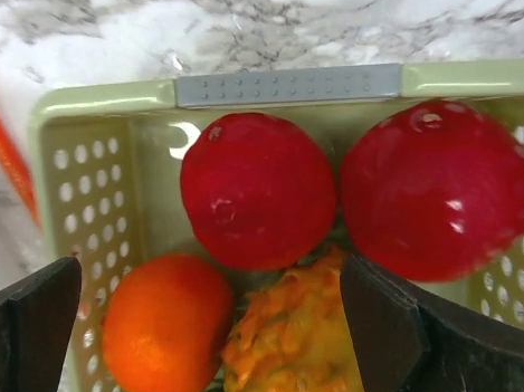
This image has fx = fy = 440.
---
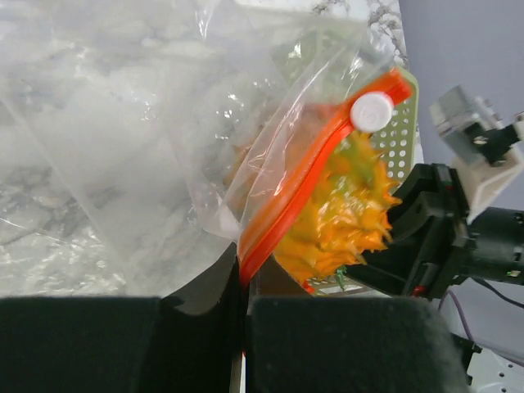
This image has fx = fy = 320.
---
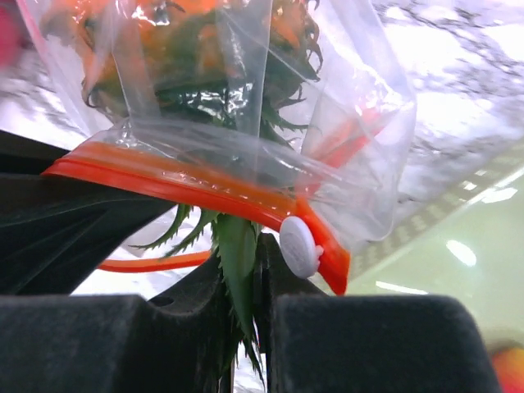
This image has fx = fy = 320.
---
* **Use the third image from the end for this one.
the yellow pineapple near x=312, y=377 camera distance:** 17.7 cm.
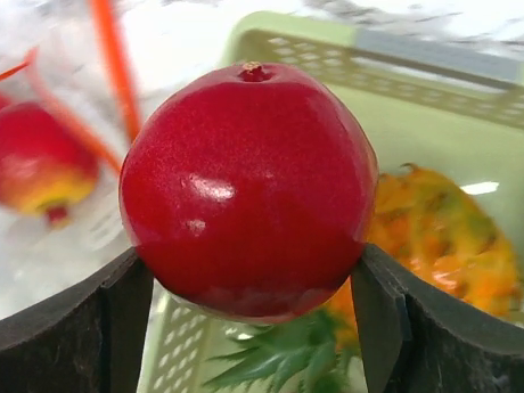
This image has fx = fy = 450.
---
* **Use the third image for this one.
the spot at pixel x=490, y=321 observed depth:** 3.2 cm.
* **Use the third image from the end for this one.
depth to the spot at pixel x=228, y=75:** 34.6 cm.
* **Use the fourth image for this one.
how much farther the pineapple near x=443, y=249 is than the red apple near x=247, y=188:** 11.3 cm.
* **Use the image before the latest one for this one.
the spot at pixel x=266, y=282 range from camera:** 9.7 cm.
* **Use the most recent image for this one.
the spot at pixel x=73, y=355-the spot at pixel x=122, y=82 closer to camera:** The spot at pixel x=73, y=355.
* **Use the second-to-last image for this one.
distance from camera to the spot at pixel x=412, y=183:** 28.2 cm.
